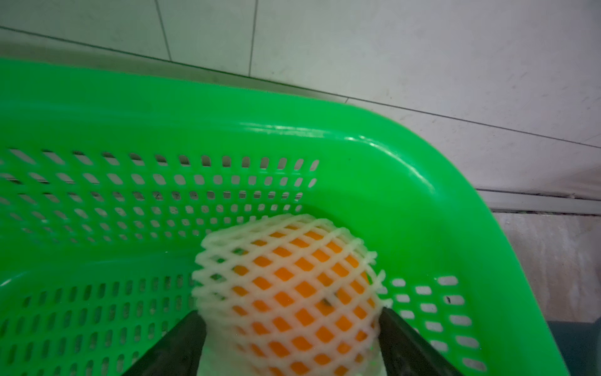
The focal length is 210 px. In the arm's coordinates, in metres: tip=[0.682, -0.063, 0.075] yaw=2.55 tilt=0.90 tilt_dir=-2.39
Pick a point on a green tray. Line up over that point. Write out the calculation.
Green tray: at (406, 182)
Spot straight below the gripper: (293, 314)
Gap right in the picture: about 0.040 m
Gap up in the picture: about 0.048 m
Picture right, in the arm's axes = (cos(yaw), sin(yaw)) = (cos(2.55), sin(2.55)) = (-0.830, 0.558)
Picture up, in the arm's axes = (-sin(yaw), cos(yaw)) = (-0.558, -0.830)
Move = gap right * picture right + gap up * picture up = 0.040 * (-0.830, 0.558) + 0.048 * (-0.558, -0.830) = (-0.060, -0.018) m
Target = tip + move = (0.682, -0.063) + (-0.060, -0.018) = (0.622, -0.081) m
Length of the move = sqrt((-0.060)^2 + (-0.018)^2) = 0.063 m
Lined up before moving (within 0.02 m)? 0.063 >= 0.02, so no
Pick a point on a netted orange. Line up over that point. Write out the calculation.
Netted orange: at (283, 274)
Spot straight below the gripper: (293, 314)
Gap right in the picture: about -0.009 m
Gap up in the picture: about 0.015 m
Picture right, in the arm's axes = (cos(yaw), sin(yaw)) = (cos(2.55), sin(2.55)) = (-0.830, 0.558)
Picture up, in the arm's axes = (-sin(yaw), cos(yaw)) = (-0.558, -0.830)
Move = gap right * picture right + gap up * picture up = -0.009 * (-0.830, 0.558) + 0.015 * (-0.558, -0.830) = (-0.001, -0.017) m
Target = tip + move = (0.682, -0.063) + (-0.001, -0.017) = (0.681, -0.080) m
Length of the move = sqrt((-0.001)^2 + (-0.017)^2) = 0.017 m
Lined up before moving (within 0.02 m)? 0.017 < 0.02, so yes
